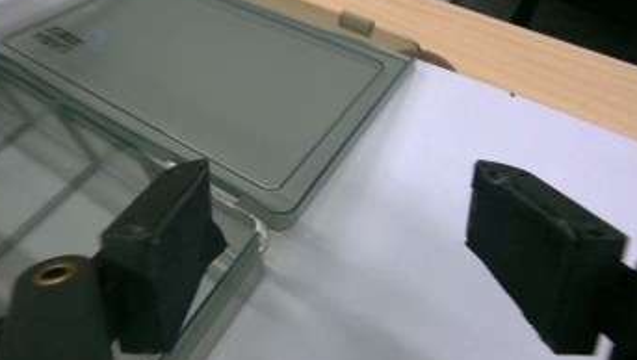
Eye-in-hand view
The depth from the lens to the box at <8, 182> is 17.7 cm.
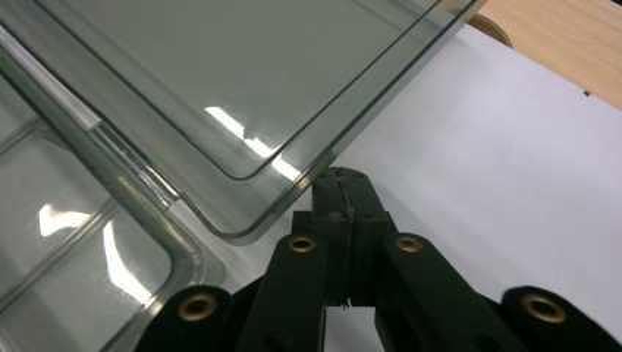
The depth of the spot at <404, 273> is 6.2 cm.
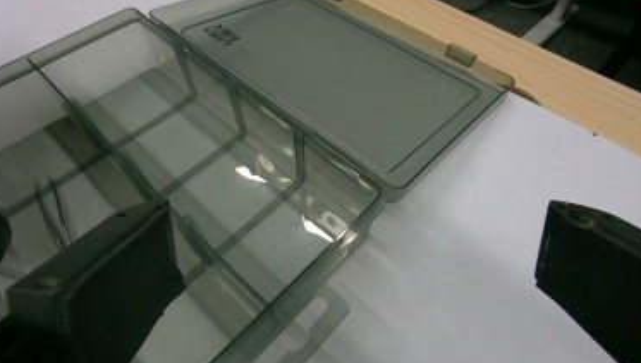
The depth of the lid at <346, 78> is 24.8 cm.
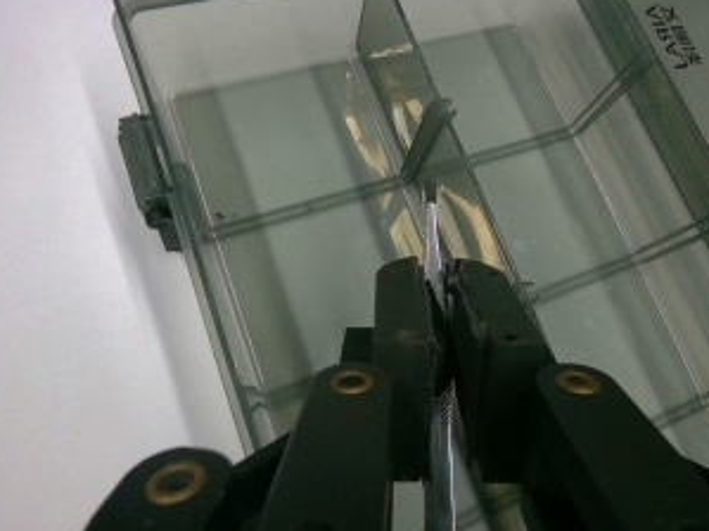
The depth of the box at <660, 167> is 14.4 cm.
